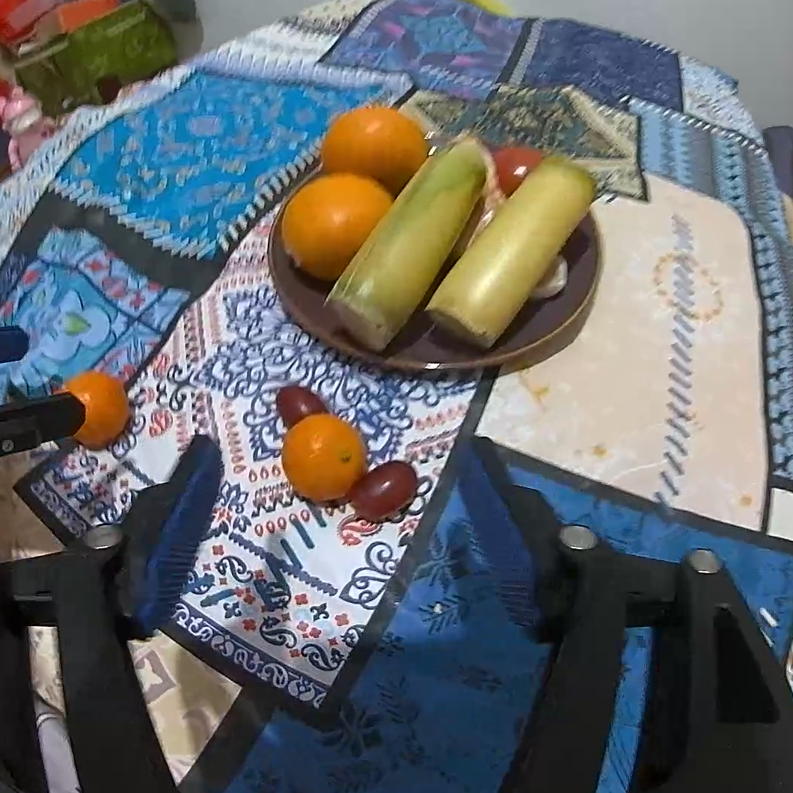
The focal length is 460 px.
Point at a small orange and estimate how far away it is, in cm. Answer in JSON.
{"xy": [322, 446], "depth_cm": 16.8}
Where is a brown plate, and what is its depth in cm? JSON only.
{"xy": [547, 325], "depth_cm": 20.3}
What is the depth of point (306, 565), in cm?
16.2
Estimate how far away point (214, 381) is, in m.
0.220
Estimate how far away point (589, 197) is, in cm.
19.6
